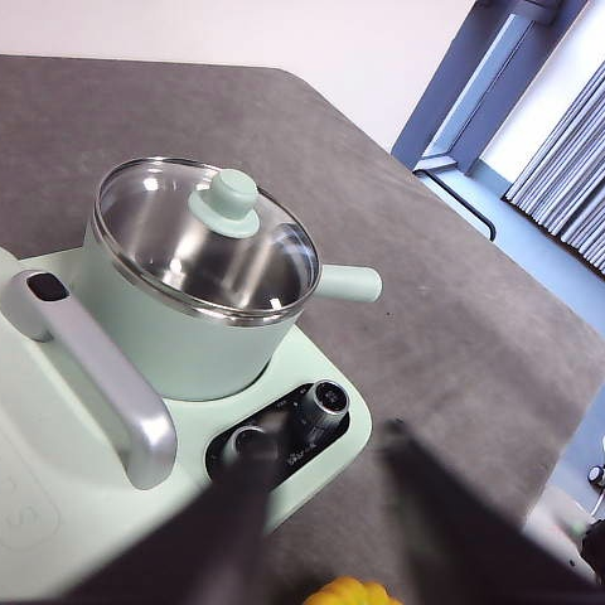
Would the gripper still be short of the chrome handle @ (37,303) after advancing 10 centimetres in the direction it points? Reply YES or NO.
YES.
Would the gripper still be short of the lid after advancing 16 centimetres in the direction it points? Reply YES or NO.
YES.
Is the lid located on the left relative to the gripper in this image? Reply YES or NO.
YES.
